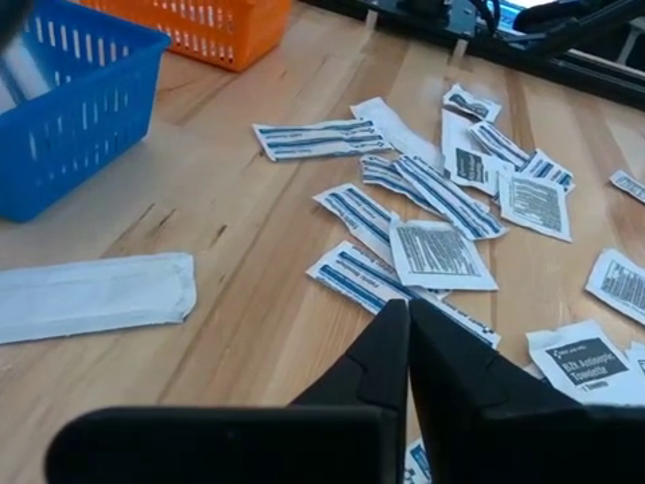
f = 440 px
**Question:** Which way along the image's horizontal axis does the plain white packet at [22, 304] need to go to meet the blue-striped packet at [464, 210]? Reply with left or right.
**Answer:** Right

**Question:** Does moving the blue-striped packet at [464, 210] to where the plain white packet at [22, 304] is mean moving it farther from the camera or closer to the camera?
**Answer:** Closer

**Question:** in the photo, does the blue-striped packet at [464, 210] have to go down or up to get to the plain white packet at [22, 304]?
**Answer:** Down

